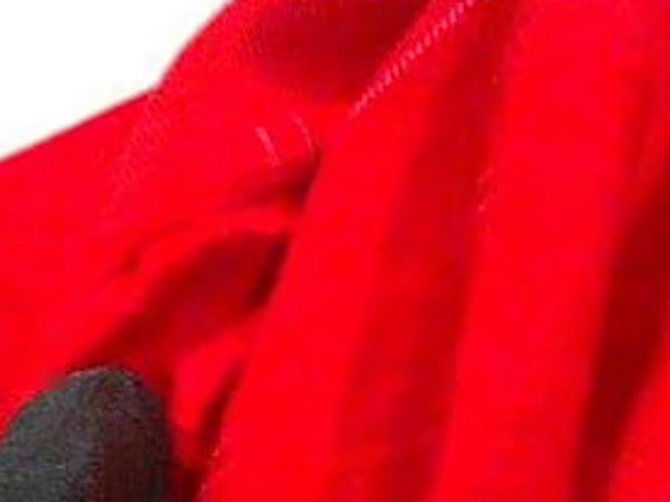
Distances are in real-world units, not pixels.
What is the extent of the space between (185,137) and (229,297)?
18mm

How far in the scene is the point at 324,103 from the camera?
0.364 feet

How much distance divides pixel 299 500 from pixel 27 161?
0.081 metres

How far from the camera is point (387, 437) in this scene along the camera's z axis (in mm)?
85

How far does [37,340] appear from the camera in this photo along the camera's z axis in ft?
0.371

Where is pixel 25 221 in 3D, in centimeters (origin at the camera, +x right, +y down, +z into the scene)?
(-4.2, -0.4, 13.2)

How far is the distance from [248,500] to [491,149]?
0.038 m

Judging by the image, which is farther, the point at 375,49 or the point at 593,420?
the point at 375,49

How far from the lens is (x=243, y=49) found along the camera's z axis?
0.110 m

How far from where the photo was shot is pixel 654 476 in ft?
0.218

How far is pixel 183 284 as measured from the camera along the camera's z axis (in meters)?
0.107

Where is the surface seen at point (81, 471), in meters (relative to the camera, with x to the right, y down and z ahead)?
(-0.020, 0.017, 0.075)

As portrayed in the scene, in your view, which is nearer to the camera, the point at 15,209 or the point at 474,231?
the point at 474,231

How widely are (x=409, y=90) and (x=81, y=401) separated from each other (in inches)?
1.67

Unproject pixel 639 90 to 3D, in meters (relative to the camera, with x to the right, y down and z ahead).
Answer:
(0.025, -0.013, 0.082)

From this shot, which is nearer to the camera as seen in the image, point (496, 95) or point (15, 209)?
point (496, 95)

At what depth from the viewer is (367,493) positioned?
0.273 ft

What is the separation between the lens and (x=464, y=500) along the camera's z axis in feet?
0.224

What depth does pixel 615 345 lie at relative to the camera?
7.4cm

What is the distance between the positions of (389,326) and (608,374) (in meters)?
0.023

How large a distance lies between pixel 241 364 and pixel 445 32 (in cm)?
4.0
